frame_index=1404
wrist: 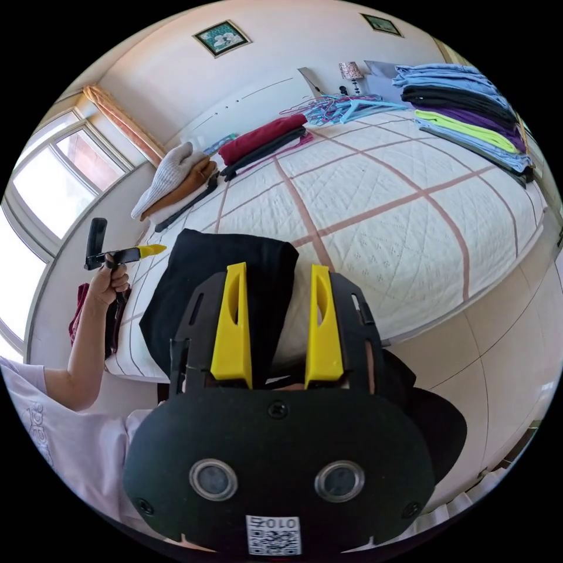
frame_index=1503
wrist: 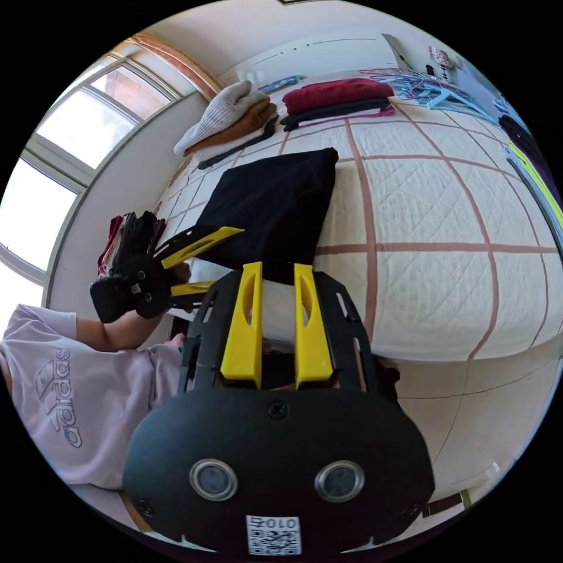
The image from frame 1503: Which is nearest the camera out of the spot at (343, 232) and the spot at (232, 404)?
spot at (232, 404)
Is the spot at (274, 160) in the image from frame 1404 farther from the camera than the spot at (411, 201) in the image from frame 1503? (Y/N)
Y
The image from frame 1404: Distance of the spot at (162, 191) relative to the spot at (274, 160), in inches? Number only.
17.1
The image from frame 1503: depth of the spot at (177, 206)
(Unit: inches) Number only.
23.0
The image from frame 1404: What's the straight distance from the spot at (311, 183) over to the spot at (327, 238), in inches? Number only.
6.0
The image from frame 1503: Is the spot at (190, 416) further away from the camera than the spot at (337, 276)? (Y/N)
N
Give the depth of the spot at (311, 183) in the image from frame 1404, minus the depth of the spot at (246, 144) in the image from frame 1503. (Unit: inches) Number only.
-6.8
